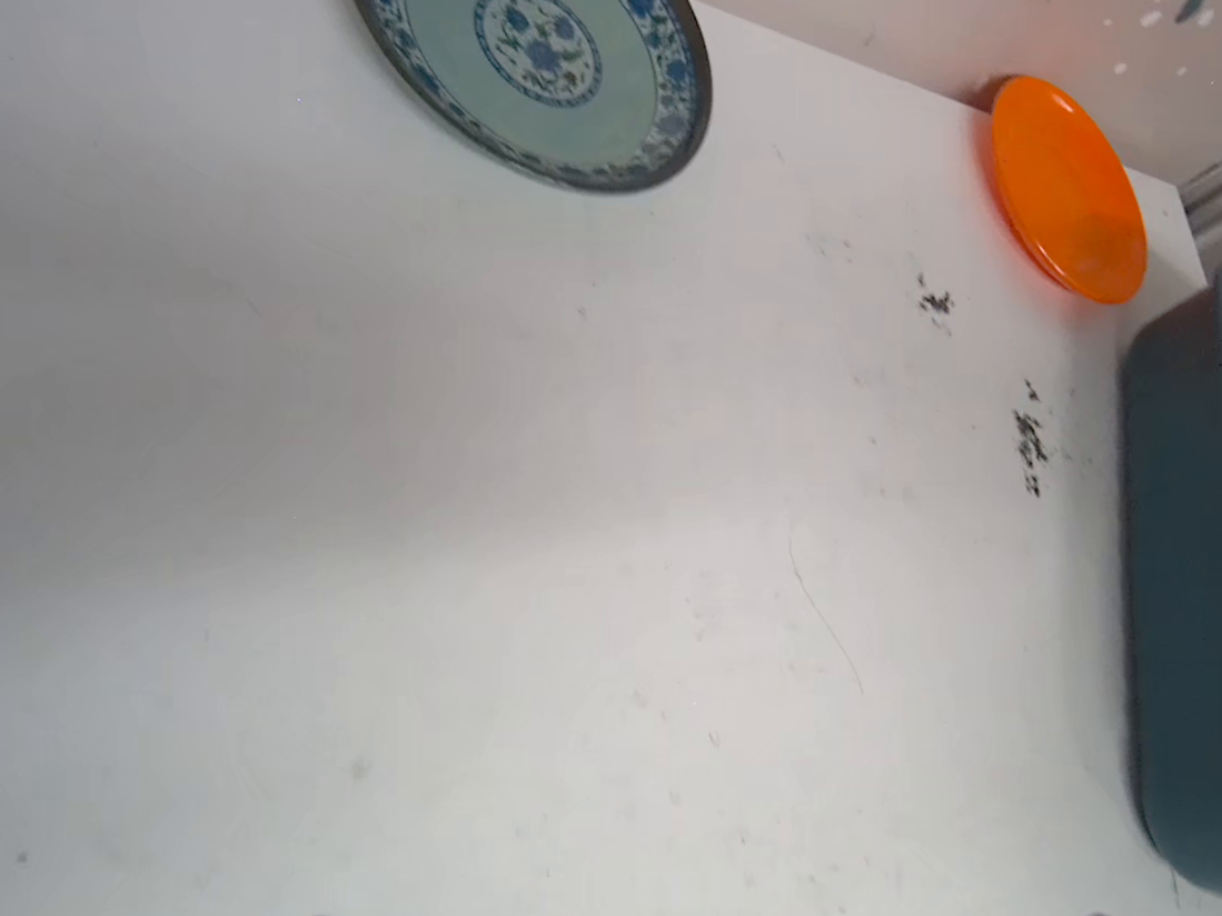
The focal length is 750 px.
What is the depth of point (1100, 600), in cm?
41.7
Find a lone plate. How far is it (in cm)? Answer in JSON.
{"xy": [1070, 189], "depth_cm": 50.4}
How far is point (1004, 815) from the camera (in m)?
0.338
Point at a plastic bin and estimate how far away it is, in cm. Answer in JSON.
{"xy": [1175, 686], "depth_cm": 37.7}
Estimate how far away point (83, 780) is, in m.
0.184
